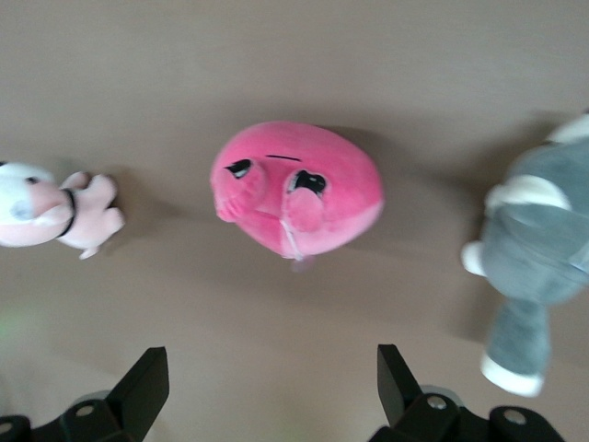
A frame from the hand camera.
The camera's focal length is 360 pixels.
To bring the tool in line with the pink toy at (295, 184), nudge it right.
Looking through the wrist camera, the vertical separation between the gripper's forward line and the pink toy at (295, 184) is 75 millimetres up.
Pointing the fingers straight at the small plush at (530, 253) calls for a shift of 221 millimetres right and 14 millimetres up.
The approach depth from the fingertips to the pink toy at (295, 184) is about 128 millimetres.
The axial distance from the jaws to the small plush at (530, 253) is 151 millimetres.
